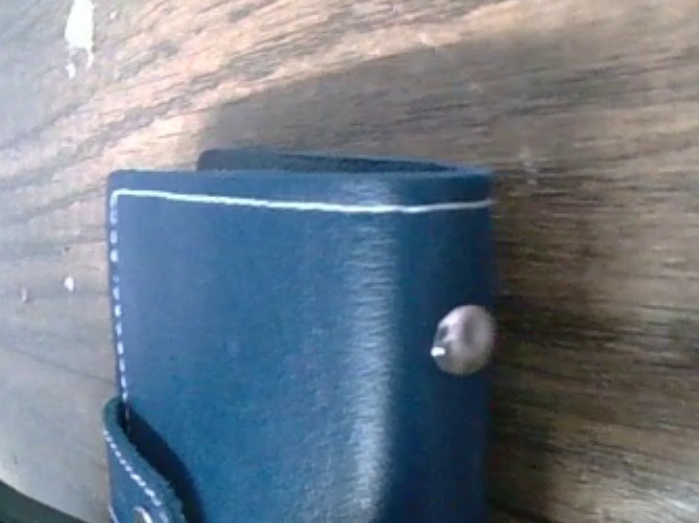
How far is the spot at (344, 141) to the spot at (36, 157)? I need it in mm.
119 mm
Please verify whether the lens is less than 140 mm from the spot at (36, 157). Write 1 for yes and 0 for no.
0
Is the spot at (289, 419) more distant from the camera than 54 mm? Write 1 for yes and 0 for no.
1
